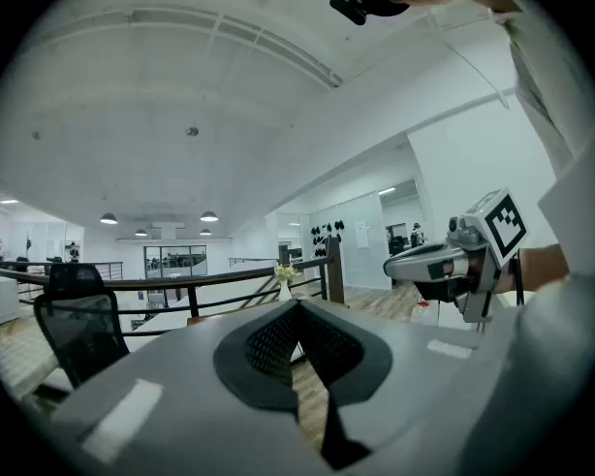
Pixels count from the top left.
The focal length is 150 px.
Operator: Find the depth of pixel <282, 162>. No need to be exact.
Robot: Looking through the camera, pixel <282, 162> is about 9 feet away.
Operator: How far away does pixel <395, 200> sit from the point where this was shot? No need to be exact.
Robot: In this image, the depth of pixel <395, 200> is roughly 12 feet.
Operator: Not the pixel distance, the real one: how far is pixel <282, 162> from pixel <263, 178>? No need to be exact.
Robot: The distance of pixel <282, 162> from pixel <263, 178> is about 3 feet.
